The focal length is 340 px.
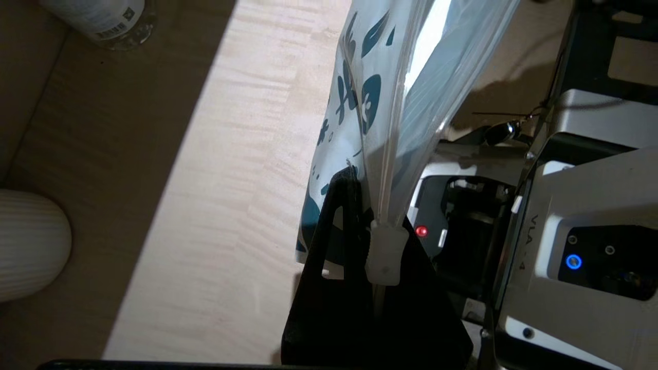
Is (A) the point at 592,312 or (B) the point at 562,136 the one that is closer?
(A) the point at 592,312

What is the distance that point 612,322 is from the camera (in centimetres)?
20.9

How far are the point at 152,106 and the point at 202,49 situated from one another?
6.9 centimetres

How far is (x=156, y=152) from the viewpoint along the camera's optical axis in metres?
0.30

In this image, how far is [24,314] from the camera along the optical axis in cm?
28.8

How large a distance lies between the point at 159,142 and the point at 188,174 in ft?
0.14

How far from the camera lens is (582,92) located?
36.3 centimetres

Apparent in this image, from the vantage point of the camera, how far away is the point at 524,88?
1.02 meters

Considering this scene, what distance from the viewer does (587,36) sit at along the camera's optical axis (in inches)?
14.91

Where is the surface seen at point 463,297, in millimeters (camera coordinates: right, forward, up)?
(315, 785, -249)

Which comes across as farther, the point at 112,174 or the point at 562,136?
the point at 562,136

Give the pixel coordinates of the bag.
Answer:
(360, 87)

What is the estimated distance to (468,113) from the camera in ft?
3.34

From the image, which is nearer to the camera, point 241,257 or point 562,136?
point 241,257

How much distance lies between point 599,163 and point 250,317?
0.31 m

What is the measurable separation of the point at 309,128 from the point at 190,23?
6.08 inches

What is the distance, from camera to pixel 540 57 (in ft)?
3.38

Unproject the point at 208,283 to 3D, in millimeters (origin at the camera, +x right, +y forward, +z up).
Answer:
(-102, 281, -77)
